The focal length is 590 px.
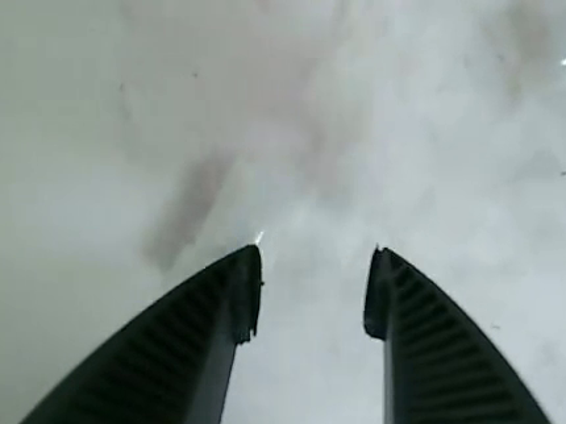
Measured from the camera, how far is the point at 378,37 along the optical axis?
0.13 meters

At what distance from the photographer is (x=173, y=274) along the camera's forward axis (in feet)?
0.50

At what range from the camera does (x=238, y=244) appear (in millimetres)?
149

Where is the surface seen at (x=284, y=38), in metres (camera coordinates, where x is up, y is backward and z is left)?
(0.039, -0.134, 0.000)

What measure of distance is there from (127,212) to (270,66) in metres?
0.05

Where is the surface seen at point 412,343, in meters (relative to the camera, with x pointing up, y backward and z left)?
(-0.023, -0.105, -0.023)

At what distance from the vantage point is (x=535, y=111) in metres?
0.14

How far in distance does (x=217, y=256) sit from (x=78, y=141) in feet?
0.14

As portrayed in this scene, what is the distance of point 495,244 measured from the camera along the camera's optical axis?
146mm

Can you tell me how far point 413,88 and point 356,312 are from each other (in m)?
0.06

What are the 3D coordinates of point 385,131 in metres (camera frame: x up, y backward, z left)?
(0.019, -0.139, -0.024)

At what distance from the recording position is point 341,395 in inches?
6.32

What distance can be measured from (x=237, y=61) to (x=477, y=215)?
68mm

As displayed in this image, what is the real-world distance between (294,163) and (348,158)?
0.01 m

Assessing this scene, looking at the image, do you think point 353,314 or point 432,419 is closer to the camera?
point 432,419

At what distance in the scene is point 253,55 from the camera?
5.33 inches

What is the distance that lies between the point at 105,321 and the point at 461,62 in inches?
4.32

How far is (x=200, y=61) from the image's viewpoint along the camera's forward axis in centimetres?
13.6

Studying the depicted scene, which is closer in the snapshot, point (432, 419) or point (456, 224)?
point (432, 419)

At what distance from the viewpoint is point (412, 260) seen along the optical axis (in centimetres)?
14.8

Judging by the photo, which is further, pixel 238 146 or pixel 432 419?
pixel 238 146
